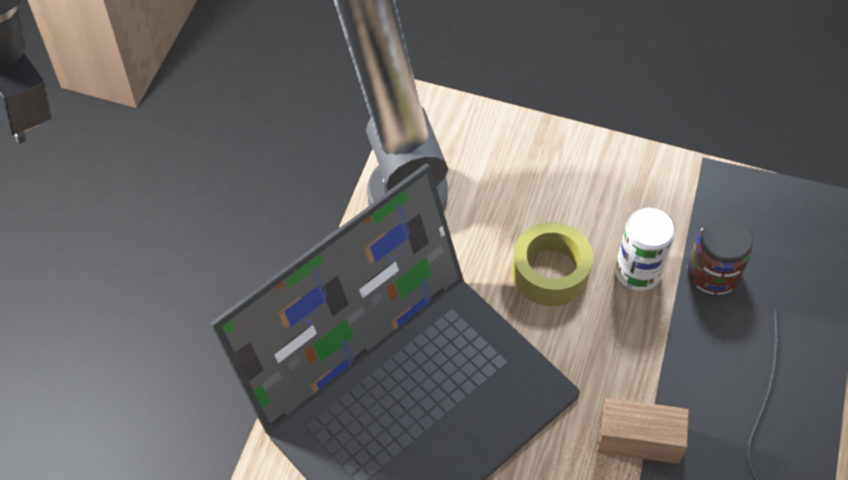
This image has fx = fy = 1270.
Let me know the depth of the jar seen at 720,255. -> 1.72 m
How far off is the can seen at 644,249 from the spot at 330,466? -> 0.51 m
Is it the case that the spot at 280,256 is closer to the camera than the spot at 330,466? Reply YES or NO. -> NO
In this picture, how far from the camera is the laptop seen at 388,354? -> 1.74 m
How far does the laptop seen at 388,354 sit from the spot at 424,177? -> 0.26 m
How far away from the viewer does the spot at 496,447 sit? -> 1.67 m
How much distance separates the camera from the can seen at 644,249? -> 1.71 m
